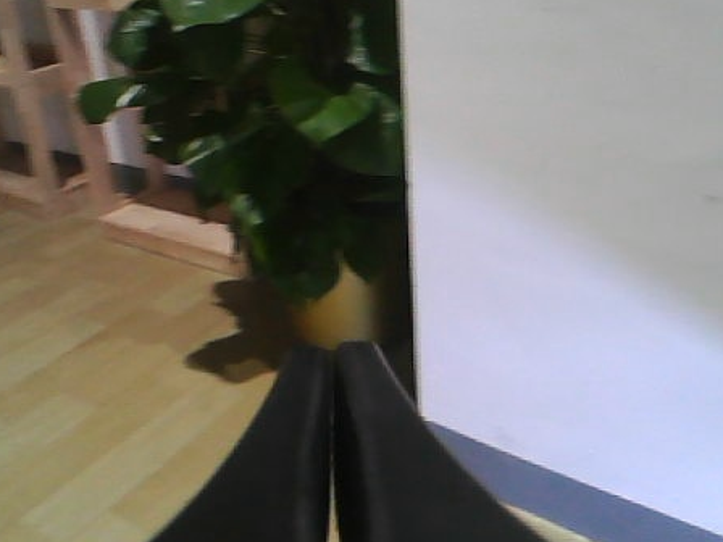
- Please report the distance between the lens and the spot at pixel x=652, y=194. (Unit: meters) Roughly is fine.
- Approximately 1.04 meters
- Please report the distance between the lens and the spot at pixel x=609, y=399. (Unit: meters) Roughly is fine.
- Approximately 1.23 meters
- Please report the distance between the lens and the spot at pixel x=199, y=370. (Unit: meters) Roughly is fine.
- Approximately 1.84 meters
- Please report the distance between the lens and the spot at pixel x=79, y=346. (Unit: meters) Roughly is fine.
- Approximately 1.95 meters
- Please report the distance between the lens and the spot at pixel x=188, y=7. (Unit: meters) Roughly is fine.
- Approximately 1.23 meters
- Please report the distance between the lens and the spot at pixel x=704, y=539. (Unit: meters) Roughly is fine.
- Approximately 1.26 meters
